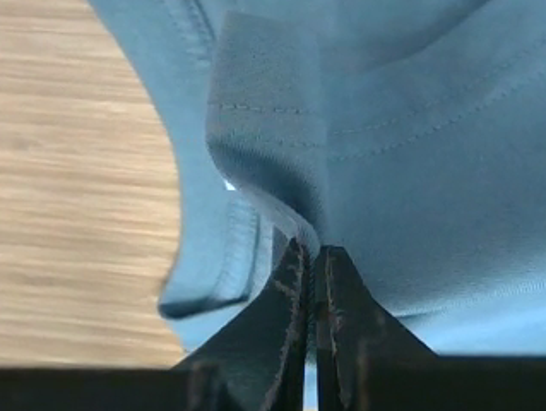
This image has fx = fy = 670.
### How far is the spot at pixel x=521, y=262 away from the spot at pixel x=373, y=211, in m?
approximately 0.05 meters

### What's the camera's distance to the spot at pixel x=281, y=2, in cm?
approximately 19 centimeters

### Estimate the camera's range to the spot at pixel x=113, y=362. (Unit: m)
approximately 0.31 meters

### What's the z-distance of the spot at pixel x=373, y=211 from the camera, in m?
approximately 0.22 meters

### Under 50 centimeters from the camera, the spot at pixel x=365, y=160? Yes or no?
yes

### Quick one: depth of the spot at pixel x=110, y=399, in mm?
approximately 34 millimeters

